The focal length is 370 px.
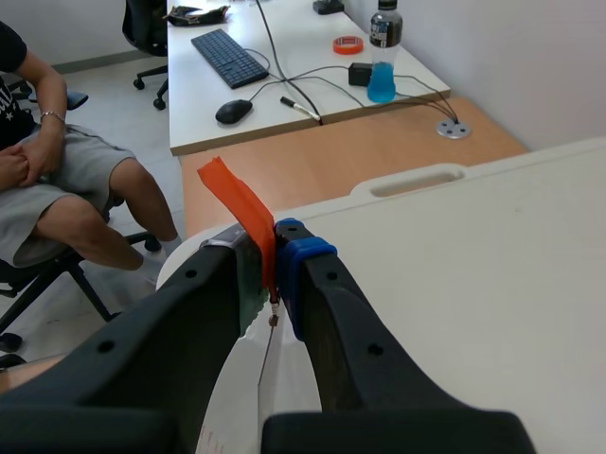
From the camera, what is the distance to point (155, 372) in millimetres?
70

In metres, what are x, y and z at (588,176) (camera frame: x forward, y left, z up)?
(0.370, -0.283, 0.049)

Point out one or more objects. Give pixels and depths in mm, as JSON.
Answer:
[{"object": "seated person", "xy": [57, 169], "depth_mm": 1015}]

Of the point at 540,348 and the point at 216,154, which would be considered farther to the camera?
the point at 216,154

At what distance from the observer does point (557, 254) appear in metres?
0.312

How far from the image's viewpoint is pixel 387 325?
0.928 ft

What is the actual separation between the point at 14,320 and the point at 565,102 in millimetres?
1830

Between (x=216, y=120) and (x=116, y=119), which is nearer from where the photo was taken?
(x=216, y=120)

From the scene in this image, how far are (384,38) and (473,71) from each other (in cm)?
23.5

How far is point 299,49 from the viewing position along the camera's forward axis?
3.661 ft

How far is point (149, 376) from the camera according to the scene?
6.8cm

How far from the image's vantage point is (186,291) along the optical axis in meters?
0.082

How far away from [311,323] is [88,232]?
3.460ft

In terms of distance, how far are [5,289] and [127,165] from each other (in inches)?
27.84

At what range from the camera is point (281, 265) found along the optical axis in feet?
0.365

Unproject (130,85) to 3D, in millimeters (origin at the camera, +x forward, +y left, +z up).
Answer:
(2519, 1224, 955)

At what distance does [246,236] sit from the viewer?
0.111m

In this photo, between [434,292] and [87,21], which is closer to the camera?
[434,292]
